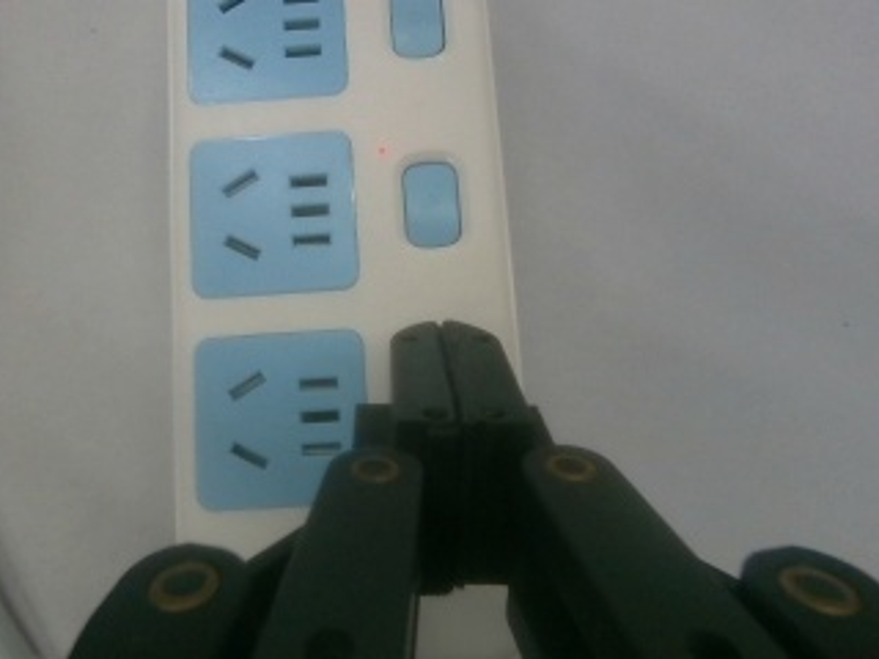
<question>If the white power strip at pixel <341, 223> had to go to where the blue switch at pixel <429, 177> is, what would the move be in the camera's left/right, up/down and forward/back directions? [millimeters]</question>
<answer>Right: 18 mm, up: 10 mm, forward: 1 mm</answer>
<question>Does the blue switch at pixel <429, 177> span less than 30 mm in width? (yes/no)</question>
<answer>Yes</answer>
